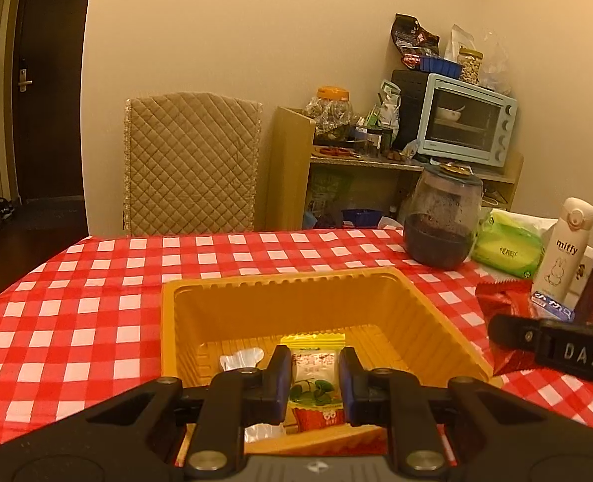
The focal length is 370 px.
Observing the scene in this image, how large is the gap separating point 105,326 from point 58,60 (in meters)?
2.840

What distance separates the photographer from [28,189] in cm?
250.6

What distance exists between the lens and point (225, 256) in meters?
0.557

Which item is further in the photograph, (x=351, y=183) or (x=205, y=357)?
(x=351, y=183)

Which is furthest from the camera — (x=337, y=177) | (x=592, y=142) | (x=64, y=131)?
(x=64, y=131)

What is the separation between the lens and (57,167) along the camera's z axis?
2.500 meters

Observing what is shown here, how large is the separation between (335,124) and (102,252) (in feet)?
2.931

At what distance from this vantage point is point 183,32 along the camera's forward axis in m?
1.114

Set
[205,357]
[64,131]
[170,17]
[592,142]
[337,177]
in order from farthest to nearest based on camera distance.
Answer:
1. [64,131]
2. [337,177]
3. [170,17]
4. [592,142]
5. [205,357]

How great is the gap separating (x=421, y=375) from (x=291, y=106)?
3.875ft

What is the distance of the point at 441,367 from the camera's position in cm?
33.1

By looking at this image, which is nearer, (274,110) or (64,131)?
(274,110)

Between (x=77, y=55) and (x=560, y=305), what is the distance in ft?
10.169

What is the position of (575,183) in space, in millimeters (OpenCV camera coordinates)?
(963, -217, 1009)

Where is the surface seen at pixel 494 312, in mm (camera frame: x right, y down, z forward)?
(124, 44, 205)

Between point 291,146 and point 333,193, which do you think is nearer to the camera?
point 291,146

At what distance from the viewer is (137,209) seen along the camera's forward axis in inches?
42.66

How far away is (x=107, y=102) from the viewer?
1136 millimetres

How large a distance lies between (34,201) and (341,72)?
272.5cm

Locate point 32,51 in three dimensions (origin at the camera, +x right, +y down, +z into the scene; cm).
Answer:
(-208.6, -152.1, 206.6)

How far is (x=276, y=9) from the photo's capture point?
3.823 feet

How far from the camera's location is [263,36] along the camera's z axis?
3.927 feet

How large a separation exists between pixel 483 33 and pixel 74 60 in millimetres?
2693
